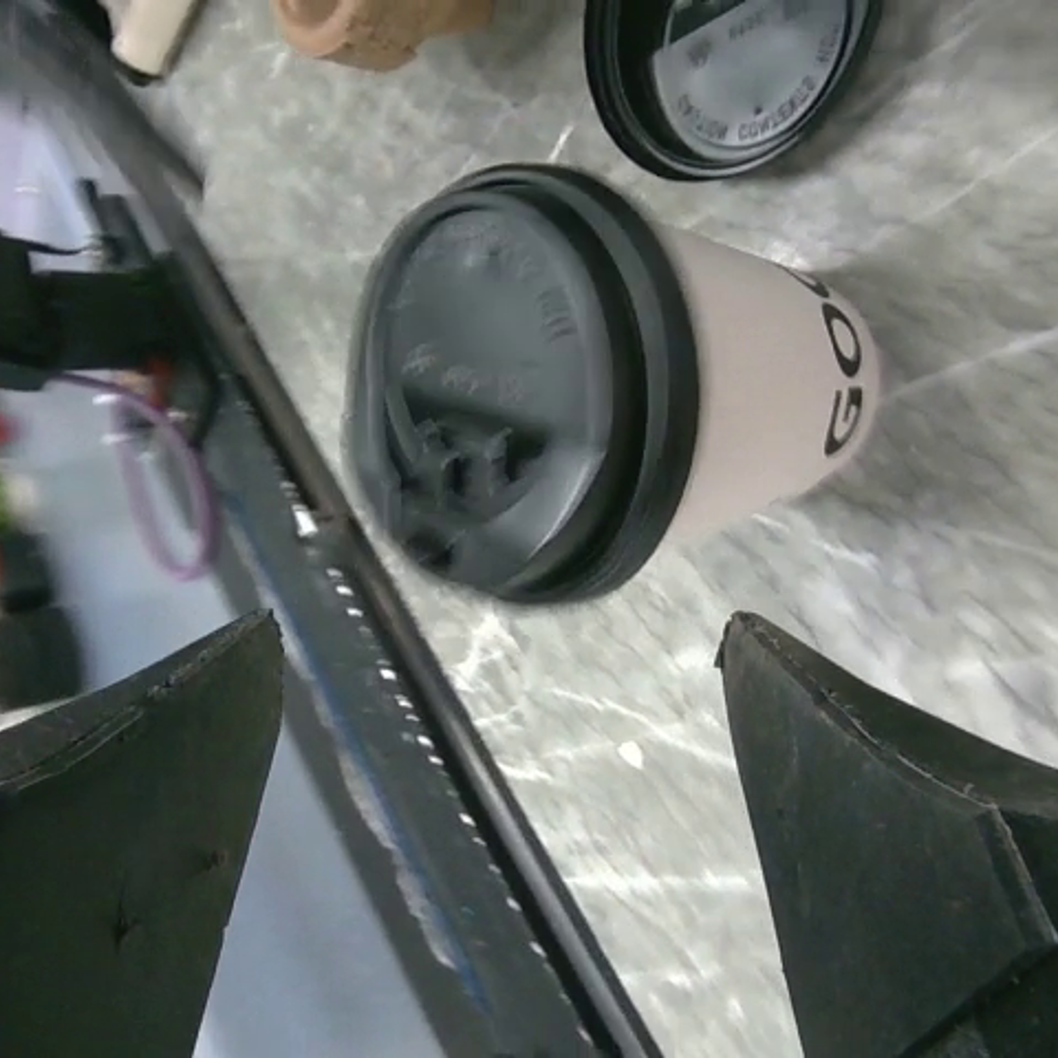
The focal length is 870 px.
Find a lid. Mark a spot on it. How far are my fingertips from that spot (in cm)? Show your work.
Where the fingertips would meet: pixel (501, 632), depth ≈ 14.9 cm
Lid: pixel (523, 386), depth ≈ 16.0 cm
Ahead = object depth − fingertip depth = 16.0 − 14.9 = 1.1 cm
Right of the fingertips ≈ 0.4 cm
Down from the fingertips ≈ -4.4 cm
Straight-line distance = √(ahead² + right² + down²) = √(1.1² + 0.4² + (-4.4)²) = 4.6 cm
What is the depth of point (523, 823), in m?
0.368
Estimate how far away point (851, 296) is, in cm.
23.3
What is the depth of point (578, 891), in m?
0.346
